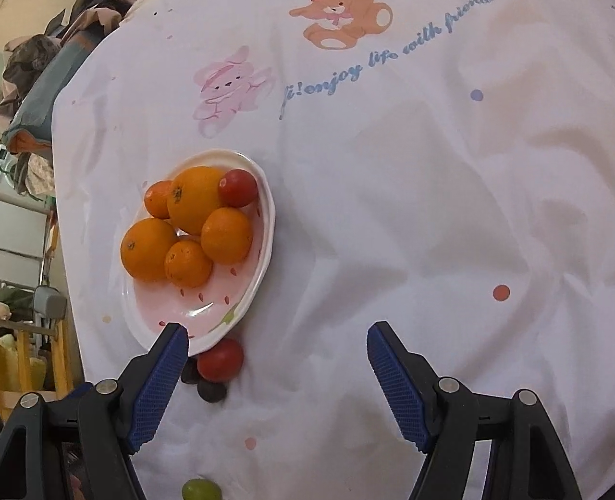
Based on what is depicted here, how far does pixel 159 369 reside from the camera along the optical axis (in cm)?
8.2

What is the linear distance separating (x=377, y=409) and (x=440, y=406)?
0.287 feet

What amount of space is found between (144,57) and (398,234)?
1.879ft

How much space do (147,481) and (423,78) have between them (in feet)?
1.472

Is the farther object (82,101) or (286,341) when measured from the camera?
(82,101)

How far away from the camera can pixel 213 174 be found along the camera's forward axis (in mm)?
235

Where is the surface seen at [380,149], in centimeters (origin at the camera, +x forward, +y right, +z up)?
(20.2, 5.4, 7.2)

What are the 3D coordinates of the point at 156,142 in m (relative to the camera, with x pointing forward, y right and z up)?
(0.337, -0.196, 0.144)

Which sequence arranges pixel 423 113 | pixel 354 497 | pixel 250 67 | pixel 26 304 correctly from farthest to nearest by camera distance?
1. pixel 26 304
2. pixel 250 67
3. pixel 423 113
4. pixel 354 497

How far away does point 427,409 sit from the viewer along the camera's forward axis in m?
0.068

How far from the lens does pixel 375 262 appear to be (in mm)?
187

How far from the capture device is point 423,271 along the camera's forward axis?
17.3 cm

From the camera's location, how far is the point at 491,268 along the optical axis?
0.484 feet

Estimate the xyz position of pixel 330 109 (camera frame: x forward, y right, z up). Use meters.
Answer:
(0.230, 0.021, 0.117)

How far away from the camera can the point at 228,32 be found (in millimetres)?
340

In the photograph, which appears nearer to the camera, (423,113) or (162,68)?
(423,113)

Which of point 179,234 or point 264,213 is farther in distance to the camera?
point 179,234

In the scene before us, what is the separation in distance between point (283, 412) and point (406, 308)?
0.109 m

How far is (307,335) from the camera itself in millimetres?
194

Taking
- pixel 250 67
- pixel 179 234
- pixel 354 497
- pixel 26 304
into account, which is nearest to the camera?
pixel 354 497

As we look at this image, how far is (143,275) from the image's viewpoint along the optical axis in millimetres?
246

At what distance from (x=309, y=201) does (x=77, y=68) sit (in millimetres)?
759

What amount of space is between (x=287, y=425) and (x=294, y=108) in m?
0.250
